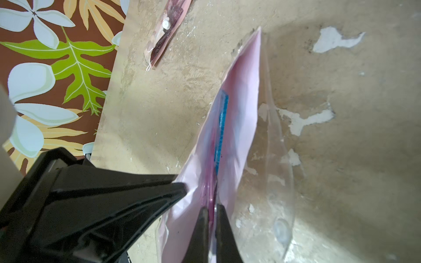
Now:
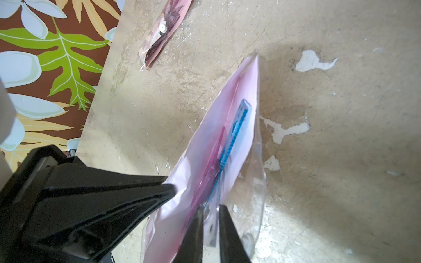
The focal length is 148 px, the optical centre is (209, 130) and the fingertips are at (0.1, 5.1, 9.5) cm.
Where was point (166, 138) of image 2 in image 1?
[175, 137]
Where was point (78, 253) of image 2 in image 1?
[90, 257]
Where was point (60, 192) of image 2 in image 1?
[68, 195]
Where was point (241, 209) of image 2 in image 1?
[257, 209]
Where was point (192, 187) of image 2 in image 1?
[203, 185]
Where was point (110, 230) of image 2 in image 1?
[122, 233]
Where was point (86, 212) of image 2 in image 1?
[94, 215]
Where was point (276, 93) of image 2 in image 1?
[292, 79]
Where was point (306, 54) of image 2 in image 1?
[325, 32]
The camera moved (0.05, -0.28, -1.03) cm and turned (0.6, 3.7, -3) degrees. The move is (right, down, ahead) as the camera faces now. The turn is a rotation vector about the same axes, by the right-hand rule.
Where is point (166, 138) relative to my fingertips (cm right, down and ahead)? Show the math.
Same point in image 1: (175, 137)
Lens distortion: small
Corrected for the turn = (175, 137) rotated by (-0.6, -3.7, 3) degrees = (164, 137)
Disparity in x = 164 - 166 = -2 px, too small to triangulate
Depth ≈ 24.2 cm
Right of the camera ≈ -7.0 cm
Down from the camera ≈ 1.1 cm
Offset = (right, down, depth) - fingertips = (-7.0, 1.1, 24.2) - (0.1, 5.1, 9.5) = (-7.1, -4.0, 14.7) cm
Would the fingertips close on that exact spot? no
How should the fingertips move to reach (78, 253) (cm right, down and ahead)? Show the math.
Same point in image 1: (90, 257)
Lens distortion: small
Corrected for the turn = (90, 257) rotated by (-0.6, -3.7, 3) degrees = (65, 260)
Disparity in x = 65 - 78 = -13 px
Pixels from centre = 65 - 209 = -144 px
Depth = (focal length * move right - pixels from centre * move ahead) / disparity = (148 * 0.05 - (-144) * (-1.03)) / (-13) = (7.4 - 148.32) / (-13) = -140.92 / (-13) = 10.8 cm
Right of the camera ≈ -9.6 cm
Down from the camera ≈ 8.4 cm
Offset = (right, down, depth) - fingertips = (-9.6, 8.4, 10.8) - (0.1, 5.1, 9.5) = (-9.7, 3.3, 1.3) cm
Would the fingertips close on that exact spot? no
